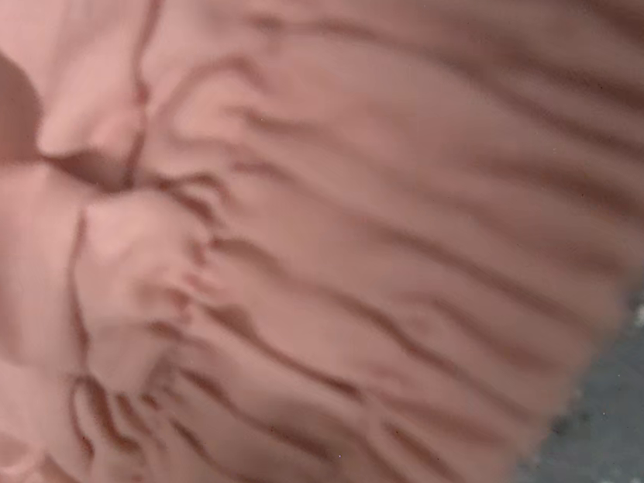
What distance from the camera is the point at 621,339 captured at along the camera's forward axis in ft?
0.393

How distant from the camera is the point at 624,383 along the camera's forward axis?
0.121 metres

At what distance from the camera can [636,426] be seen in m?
0.122

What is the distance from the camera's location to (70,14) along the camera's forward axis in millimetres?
76

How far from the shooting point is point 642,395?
0.398ft
